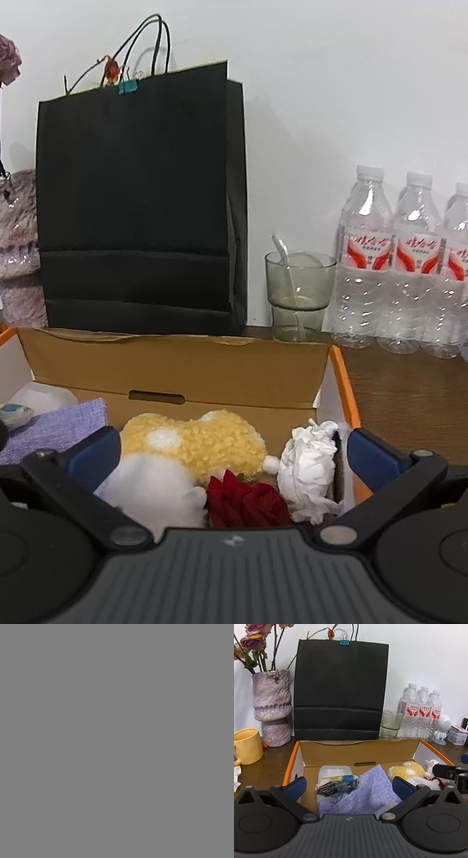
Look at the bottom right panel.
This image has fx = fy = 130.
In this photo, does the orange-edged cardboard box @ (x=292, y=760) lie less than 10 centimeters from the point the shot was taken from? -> no
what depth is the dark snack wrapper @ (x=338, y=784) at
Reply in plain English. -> I'd say 16.4 centimeters.
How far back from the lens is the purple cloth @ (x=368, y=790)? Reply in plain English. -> Around 20.5 centimeters.
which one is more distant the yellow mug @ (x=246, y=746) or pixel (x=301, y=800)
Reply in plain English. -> I think the yellow mug @ (x=246, y=746).
